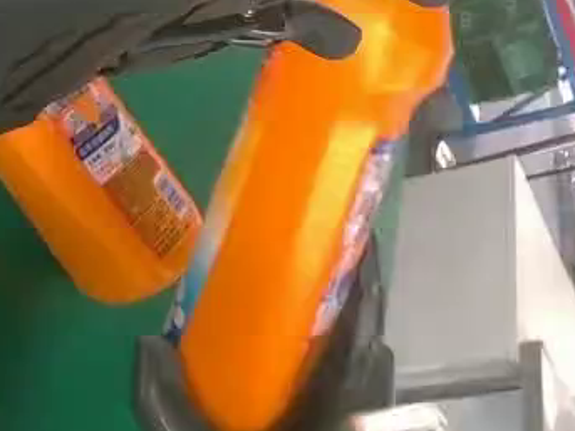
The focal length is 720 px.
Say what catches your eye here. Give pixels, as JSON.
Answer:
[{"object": "held bottle", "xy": [299, 242]}]

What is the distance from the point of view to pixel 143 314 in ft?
1.731

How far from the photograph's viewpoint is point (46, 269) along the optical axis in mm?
460

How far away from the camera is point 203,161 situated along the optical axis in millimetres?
615

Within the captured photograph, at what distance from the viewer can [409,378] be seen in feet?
5.062
